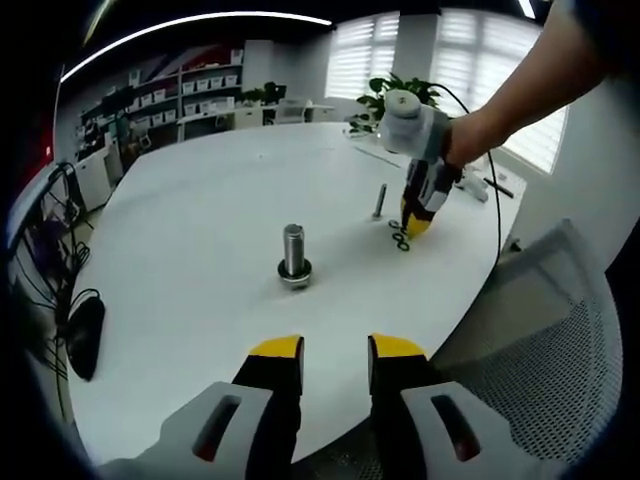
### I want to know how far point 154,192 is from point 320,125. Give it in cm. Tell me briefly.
Just about 96.5 cm.

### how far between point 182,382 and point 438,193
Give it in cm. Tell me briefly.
About 33.4 cm apart.

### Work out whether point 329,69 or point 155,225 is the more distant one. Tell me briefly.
My answer is point 329,69.

